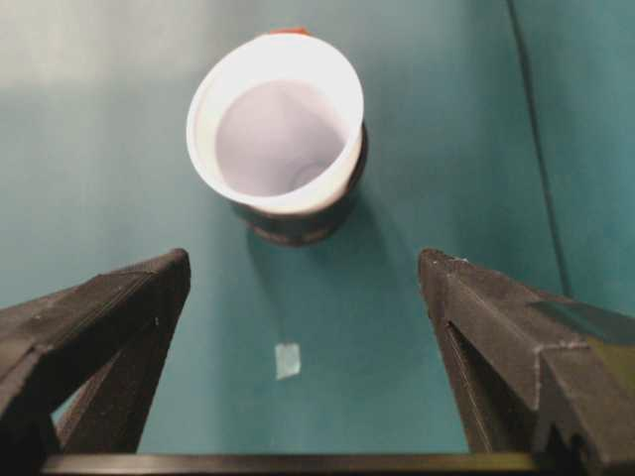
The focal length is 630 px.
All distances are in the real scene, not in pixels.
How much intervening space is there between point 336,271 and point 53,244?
156 millimetres

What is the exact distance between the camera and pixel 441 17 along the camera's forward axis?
14.87 inches

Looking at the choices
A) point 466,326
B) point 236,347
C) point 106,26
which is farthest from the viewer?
point 106,26

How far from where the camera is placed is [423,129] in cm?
35.8

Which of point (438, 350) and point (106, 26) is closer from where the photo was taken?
point (438, 350)

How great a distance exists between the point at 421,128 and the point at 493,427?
283 mm

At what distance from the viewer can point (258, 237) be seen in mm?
340

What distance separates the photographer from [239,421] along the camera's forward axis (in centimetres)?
31.5

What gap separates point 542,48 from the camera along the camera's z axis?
373 mm

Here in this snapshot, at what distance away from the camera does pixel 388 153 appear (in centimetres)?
35.4

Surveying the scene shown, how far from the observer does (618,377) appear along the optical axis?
62 mm

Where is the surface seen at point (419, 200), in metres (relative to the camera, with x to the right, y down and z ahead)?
(0.050, -0.037, 0.347)

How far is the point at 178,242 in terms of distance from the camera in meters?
0.34

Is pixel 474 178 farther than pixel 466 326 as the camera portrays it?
Yes

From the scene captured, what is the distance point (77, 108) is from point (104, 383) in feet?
1.01

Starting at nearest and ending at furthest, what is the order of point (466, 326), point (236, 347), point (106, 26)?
1. point (466, 326)
2. point (236, 347)
3. point (106, 26)

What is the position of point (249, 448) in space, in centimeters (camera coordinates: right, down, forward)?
(-4.1, 9.2, 31.2)

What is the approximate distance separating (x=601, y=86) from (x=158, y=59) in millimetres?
265

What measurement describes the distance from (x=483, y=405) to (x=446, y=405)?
0.748 ft

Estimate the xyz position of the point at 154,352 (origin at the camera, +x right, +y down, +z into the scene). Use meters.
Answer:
(-0.031, 0.015, 0.108)

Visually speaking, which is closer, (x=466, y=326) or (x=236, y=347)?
(x=466, y=326)

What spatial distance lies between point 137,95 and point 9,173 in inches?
3.33

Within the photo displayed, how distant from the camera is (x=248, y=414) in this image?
0.32 m
